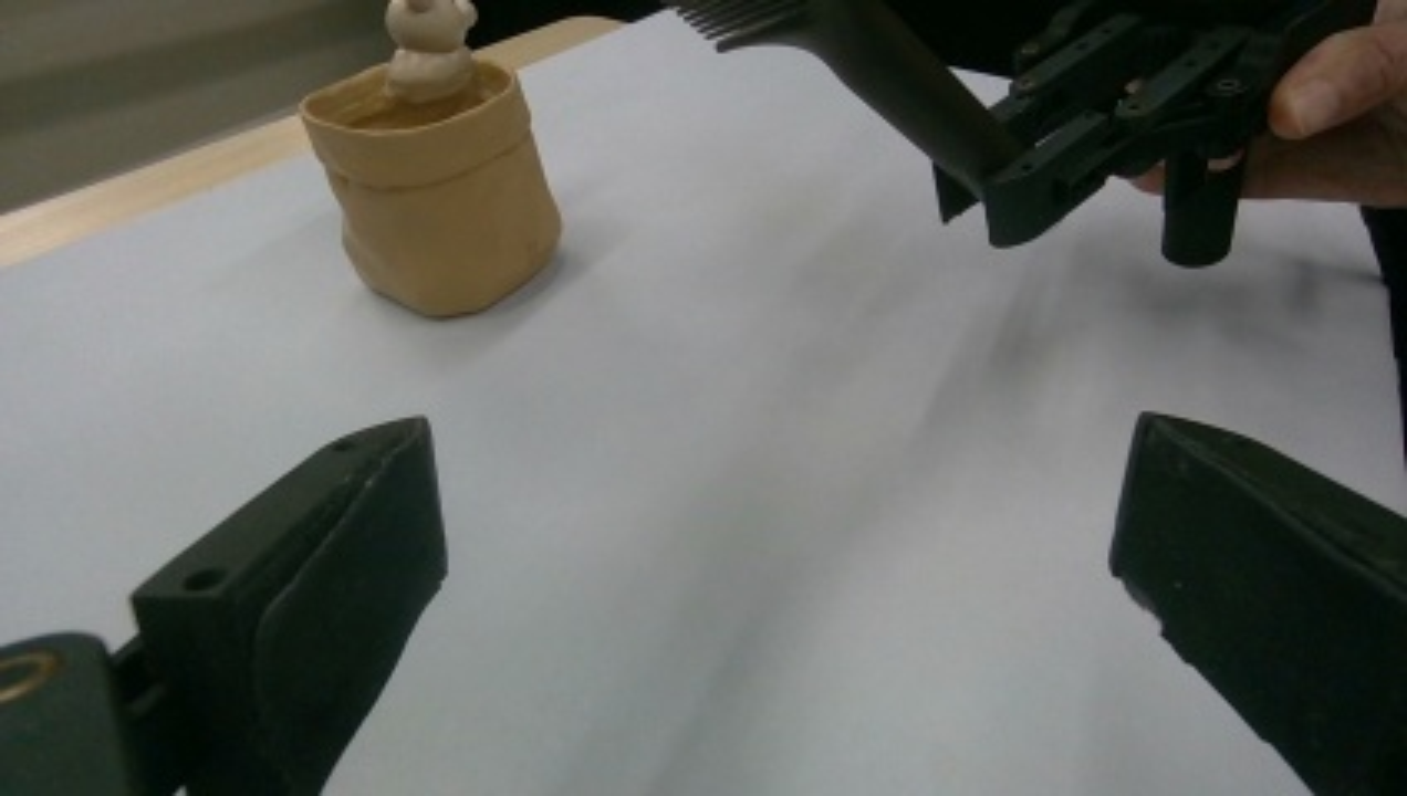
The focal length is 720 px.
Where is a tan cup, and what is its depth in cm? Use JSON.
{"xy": [452, 220], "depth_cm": 25.7}
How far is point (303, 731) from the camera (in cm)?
6.3
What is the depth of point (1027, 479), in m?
0.23
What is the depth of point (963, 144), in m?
0.19
